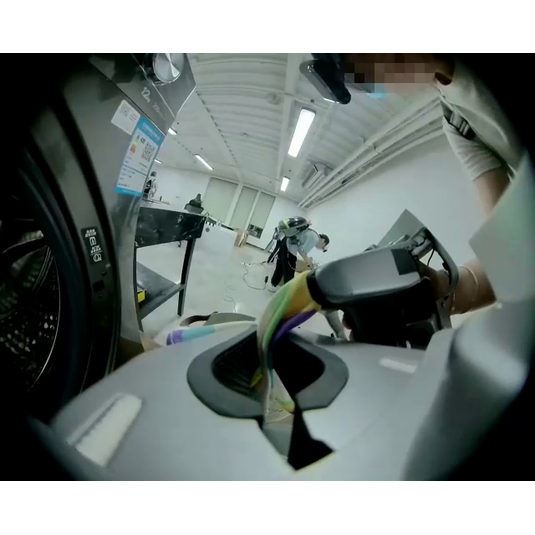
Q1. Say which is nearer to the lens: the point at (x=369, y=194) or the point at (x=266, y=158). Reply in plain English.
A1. It looks like the point at (x=369, y=194) is nearer.

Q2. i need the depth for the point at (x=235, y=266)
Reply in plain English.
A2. The camera is 2.68 meters from the point at (x=235, y=266).

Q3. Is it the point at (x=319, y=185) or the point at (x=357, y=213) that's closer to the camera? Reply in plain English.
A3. The point at (x=357, y=213) is closer.

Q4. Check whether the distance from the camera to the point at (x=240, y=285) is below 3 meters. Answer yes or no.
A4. yes

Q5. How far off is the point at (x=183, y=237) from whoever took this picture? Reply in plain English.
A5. 0.60 meters or so.

